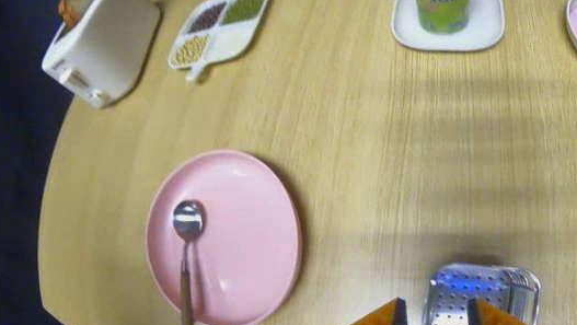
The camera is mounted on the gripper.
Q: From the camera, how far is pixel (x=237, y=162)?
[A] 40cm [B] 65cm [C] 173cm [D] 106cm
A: [A] 40cm
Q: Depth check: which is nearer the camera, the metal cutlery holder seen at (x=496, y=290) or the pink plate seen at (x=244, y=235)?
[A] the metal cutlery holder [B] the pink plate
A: [A] the metal cutlery holder
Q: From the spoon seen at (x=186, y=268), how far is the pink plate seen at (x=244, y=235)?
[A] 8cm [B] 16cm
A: [A] 8cm
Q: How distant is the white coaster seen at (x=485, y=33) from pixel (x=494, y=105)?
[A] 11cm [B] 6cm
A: [A] 11cm
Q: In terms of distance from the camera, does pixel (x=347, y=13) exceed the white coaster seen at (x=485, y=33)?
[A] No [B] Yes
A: [B] Yes
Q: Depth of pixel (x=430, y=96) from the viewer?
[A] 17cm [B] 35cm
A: [B] 35cm
